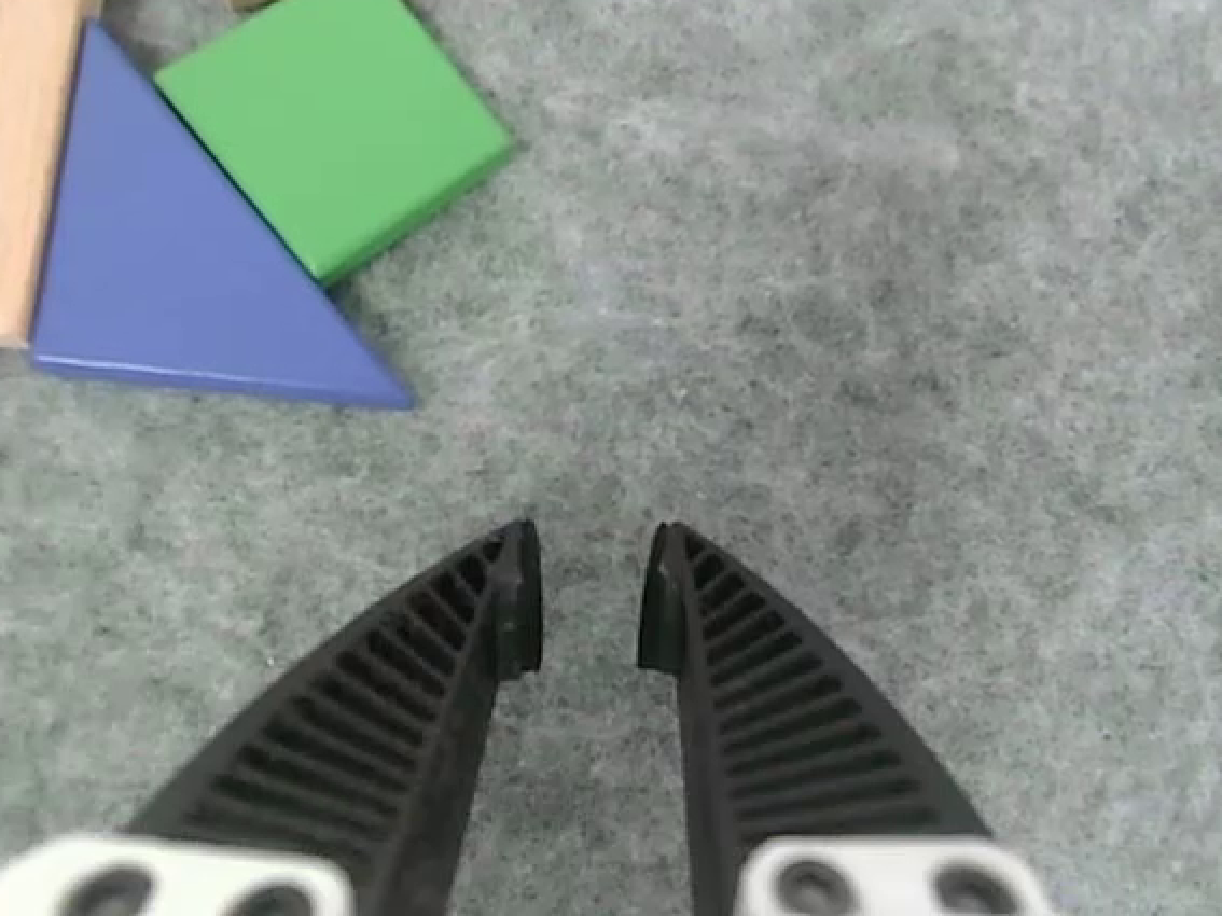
Prompt: If the purple-blue triangle seen at [175, 268] were pushed a little toward the right edge of the frame, would it get farther from the centre?
Response: No.

Prompt: If you cut the picture in two and binned the half with the green square seen at [330, 108], which half, right or left, did you bin?
Response: Left.

